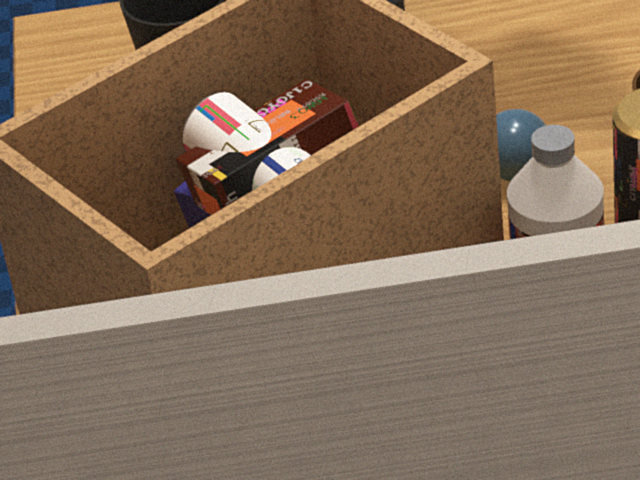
1. Has the surface at 633,137 got more than 100 cm of space between it and the camera? Return a boolean.
True
2. what is distance between the surface at 55,3 and the surface at 132,110
[cm]
Around 217 cm
3. Answer this for the image: the surface at 203,210 closer to the camera than the surface at 55,3? Return a boolean.
True
